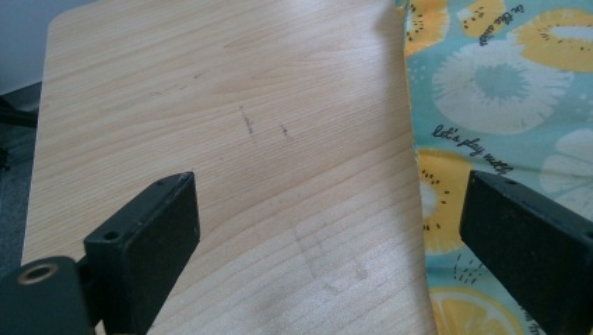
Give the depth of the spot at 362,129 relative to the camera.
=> ~19.5 centimetres
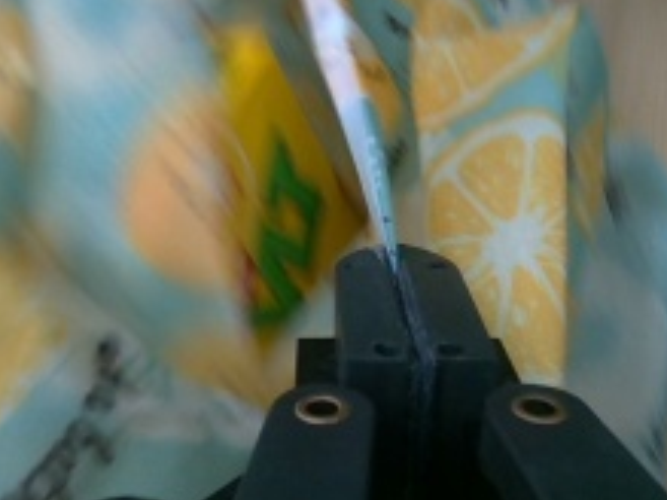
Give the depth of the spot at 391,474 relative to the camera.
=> ~8.4 centimetres
